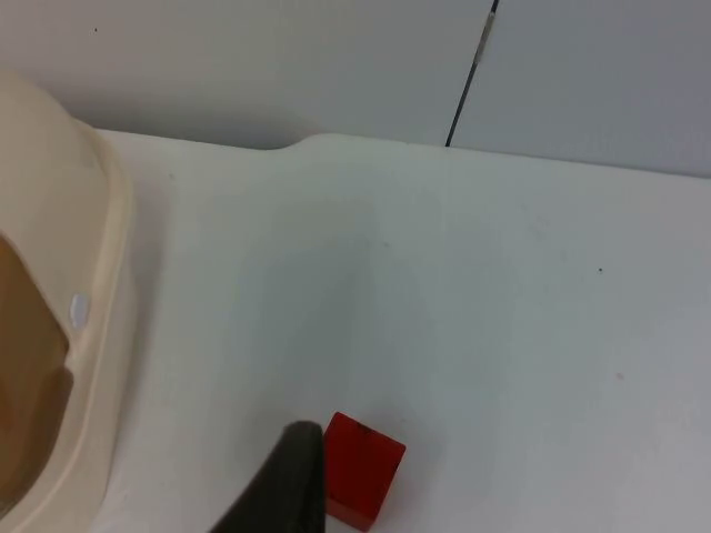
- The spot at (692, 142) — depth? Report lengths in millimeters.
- 570mm
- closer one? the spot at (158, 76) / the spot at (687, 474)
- the spot at (687, 474)
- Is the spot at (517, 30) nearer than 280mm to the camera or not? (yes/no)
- no
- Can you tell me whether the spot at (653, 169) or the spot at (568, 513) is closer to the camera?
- the spot at (568, 513)
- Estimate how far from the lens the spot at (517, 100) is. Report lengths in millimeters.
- 540mm
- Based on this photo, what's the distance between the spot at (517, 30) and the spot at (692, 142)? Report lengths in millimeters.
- 201mm
